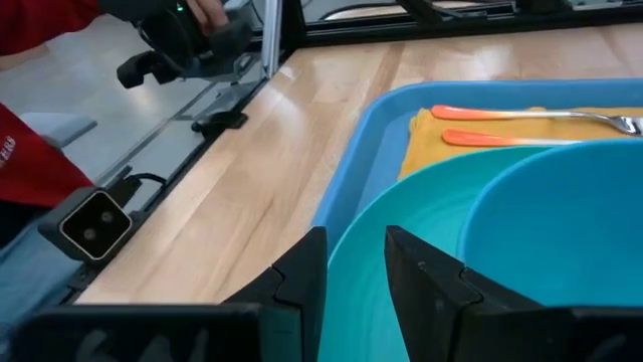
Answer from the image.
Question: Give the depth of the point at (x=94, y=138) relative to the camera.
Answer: Approx. 231.3 centimeters

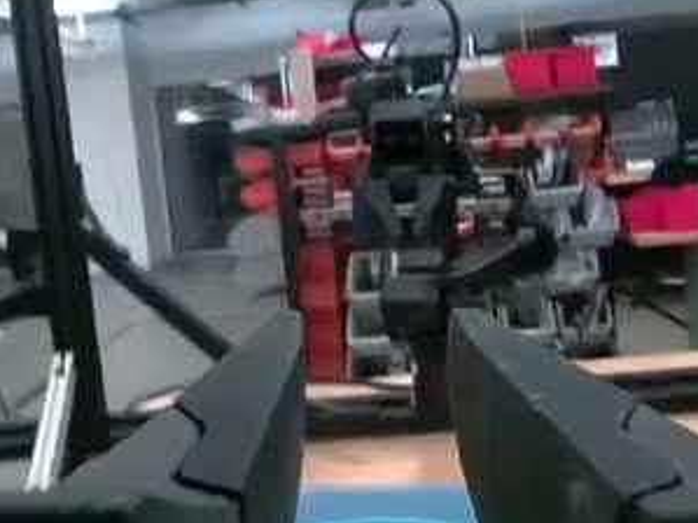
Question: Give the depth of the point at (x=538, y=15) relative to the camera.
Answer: Approx. 453.0 centimeters

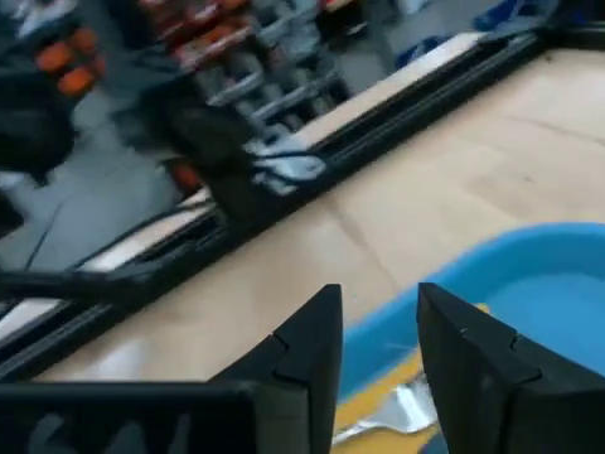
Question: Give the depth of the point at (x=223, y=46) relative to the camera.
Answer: Approx. 178.3 centimeters

